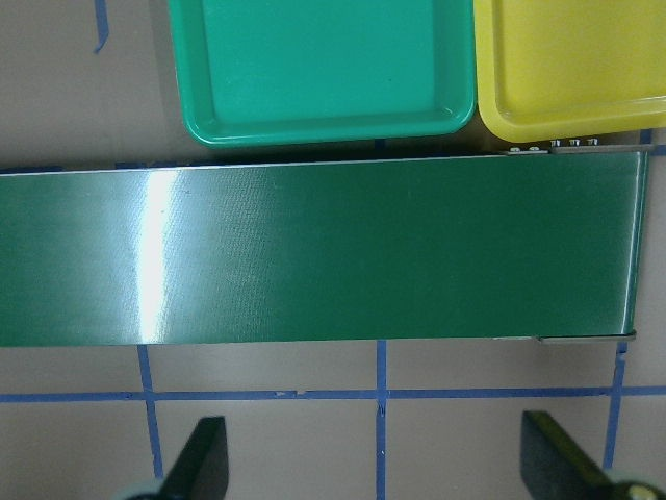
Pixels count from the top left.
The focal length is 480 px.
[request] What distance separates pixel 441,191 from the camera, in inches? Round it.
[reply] 15 inches
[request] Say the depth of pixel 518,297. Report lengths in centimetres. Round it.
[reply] 40 centimetres
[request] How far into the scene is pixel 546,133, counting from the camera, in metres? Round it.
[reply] 0.41 metres
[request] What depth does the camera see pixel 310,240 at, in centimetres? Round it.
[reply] 39 centimetres
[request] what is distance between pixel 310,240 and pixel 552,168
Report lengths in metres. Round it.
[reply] 0.20 metres
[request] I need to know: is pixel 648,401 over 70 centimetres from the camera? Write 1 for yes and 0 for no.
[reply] 0
